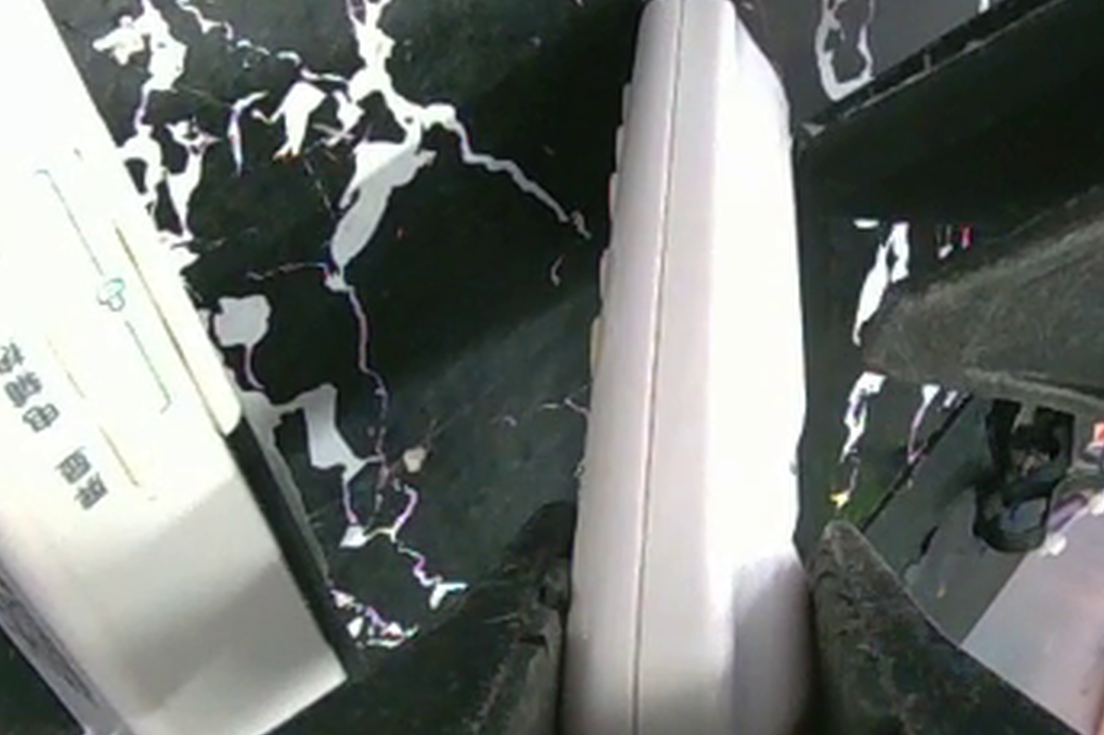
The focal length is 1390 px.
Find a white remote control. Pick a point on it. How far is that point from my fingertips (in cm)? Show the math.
Where the fingertips would meet: at (694, 535), depth: about 14.9 cm
White remote control: at (688, 582), depth: about 11.3 cm
Ahead = object depth - fingertip depth = 11.3 - 14.9 = -3.6 cm
Right of the fingertips: about 0.0 cm
Down from the fingertips: about 0.0 cm
Straight-line distance = sqrt(ahead^2 + right^2 + down^2) = sqrt((-3.6)^2 + 0.0^2 + 0.0^2) = 3.6 cm
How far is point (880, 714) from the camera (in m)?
0.090
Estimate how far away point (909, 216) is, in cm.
21.3
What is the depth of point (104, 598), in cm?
12.5
